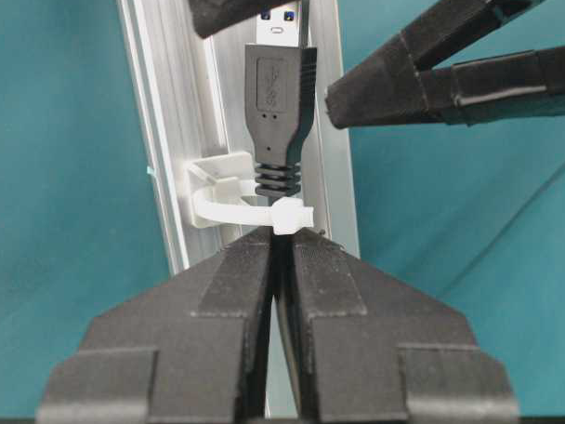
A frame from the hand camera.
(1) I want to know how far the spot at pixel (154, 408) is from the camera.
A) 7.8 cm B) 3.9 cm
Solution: A
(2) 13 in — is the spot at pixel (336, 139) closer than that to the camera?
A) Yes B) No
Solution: A
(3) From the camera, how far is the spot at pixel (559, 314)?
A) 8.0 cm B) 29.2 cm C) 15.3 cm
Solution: B
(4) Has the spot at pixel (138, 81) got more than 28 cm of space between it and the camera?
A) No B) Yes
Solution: A
